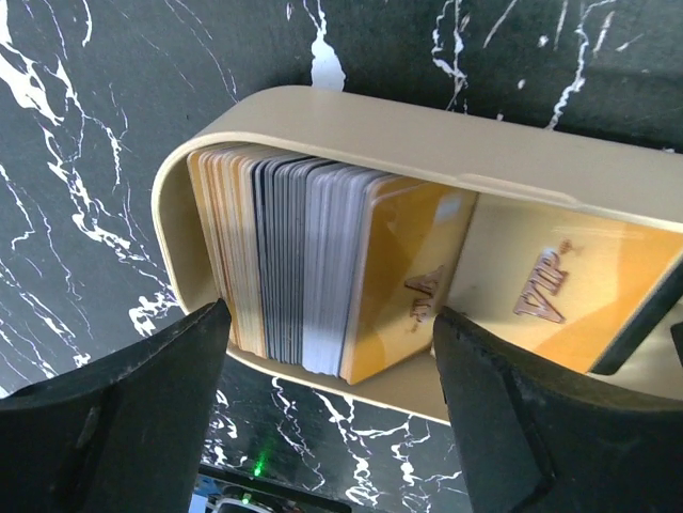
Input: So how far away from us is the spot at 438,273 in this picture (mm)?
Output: About 132mm.
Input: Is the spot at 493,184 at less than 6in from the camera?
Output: Yes.
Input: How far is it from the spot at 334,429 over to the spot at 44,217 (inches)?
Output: About 8.3in.
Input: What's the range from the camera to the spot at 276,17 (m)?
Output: About 0.120m.
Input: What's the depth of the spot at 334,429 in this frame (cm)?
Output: About 27.7cm.
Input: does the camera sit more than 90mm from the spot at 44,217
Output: Yes.
